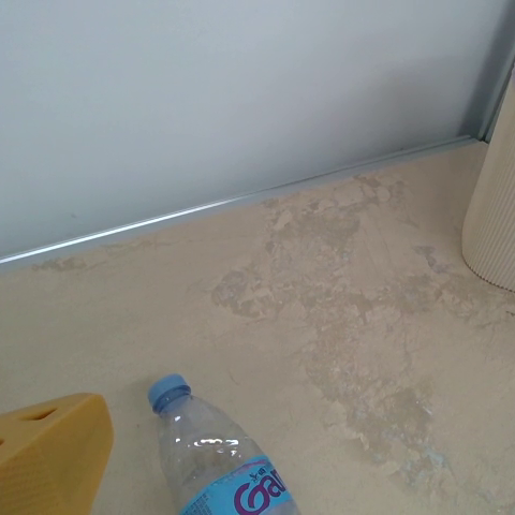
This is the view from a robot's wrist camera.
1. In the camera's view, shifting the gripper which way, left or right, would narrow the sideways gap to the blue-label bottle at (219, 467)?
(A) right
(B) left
(B)
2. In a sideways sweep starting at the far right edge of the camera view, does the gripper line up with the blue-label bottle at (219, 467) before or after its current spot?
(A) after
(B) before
(A)
